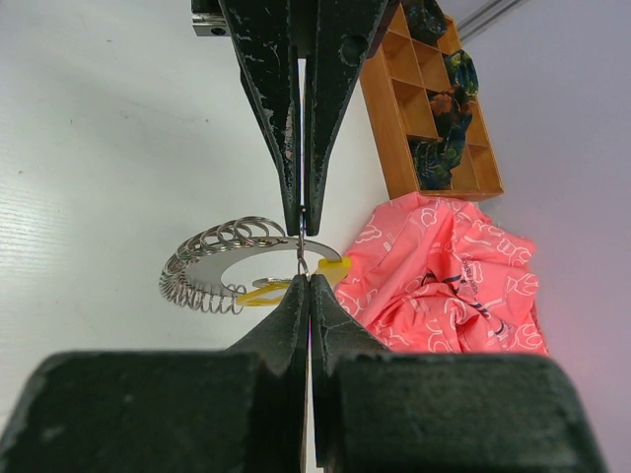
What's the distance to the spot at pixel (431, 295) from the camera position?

502 mm

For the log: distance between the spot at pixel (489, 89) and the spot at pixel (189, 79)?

596 mm

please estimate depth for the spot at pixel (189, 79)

391 mm

